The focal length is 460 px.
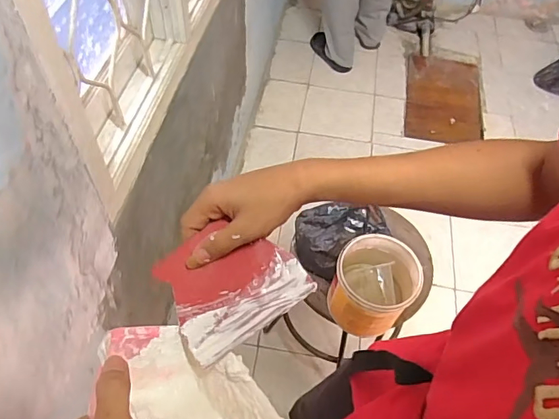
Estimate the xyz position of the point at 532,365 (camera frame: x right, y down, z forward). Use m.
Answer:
(0.133, 0.082, 0.243)

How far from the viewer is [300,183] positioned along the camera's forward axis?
42.7 centimetres

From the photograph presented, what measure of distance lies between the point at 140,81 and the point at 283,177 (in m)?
0.559

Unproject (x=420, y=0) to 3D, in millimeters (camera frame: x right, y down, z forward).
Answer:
(726, -1071, 2370)

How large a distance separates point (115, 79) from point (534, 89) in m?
2.004

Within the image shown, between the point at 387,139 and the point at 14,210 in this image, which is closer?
the point at 14,210

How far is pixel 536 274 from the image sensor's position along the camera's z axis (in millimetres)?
273

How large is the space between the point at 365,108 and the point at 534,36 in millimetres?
1090

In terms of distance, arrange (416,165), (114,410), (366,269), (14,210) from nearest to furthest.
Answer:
(114,410), (416,165), (14,210), (366,269)

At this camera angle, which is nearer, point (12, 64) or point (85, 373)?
point (12, 64)

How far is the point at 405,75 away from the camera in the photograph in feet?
7.056

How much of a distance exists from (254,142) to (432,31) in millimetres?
1179

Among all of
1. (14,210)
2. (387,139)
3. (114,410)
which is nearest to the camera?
(114,410)

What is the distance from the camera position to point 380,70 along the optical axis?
2.117 meters

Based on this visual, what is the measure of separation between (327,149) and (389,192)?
142.1cm

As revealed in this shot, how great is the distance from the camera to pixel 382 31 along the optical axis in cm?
220.8

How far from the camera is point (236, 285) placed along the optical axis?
431 mm

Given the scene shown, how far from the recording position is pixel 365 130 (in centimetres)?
190.3

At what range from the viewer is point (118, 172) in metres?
0.760

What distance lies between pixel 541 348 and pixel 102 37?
0.787 meters

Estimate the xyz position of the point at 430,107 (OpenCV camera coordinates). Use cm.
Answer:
(67.5, -45.7, 205.8)

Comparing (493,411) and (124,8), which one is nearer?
(493,411)

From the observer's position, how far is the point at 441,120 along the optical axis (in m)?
2.023
